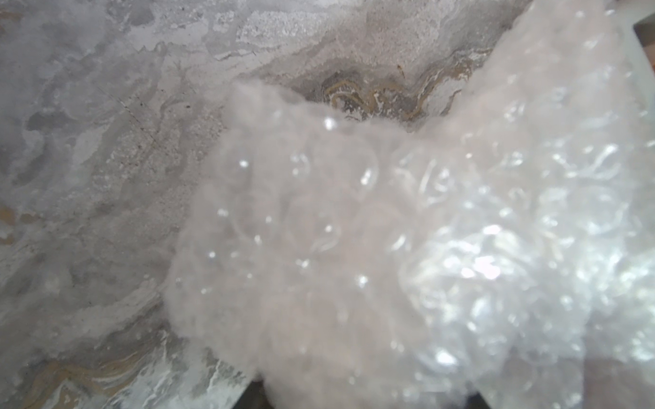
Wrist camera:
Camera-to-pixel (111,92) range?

It's about 14.2 cm away.

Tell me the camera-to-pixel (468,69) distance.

Somewhere near 15.6 cm.

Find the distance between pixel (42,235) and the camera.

Pixel (42,235) sits about 13.8 cm away.

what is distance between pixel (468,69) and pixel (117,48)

It's about 16.2 cm.

